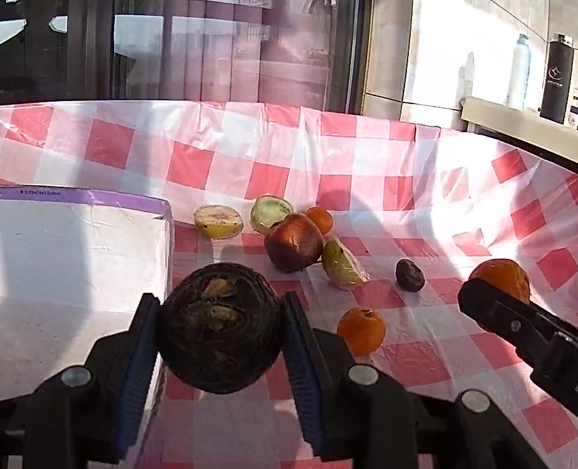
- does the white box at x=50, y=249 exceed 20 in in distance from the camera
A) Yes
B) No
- B) No
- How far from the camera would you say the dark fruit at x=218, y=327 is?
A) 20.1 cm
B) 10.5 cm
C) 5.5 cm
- B) 10.5 cm
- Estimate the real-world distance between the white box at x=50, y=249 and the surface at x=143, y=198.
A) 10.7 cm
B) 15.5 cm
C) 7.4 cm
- A) 10.7 cm
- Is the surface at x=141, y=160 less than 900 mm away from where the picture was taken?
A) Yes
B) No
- A) Yes
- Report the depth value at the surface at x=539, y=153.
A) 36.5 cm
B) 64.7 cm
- B) 64.7 cm
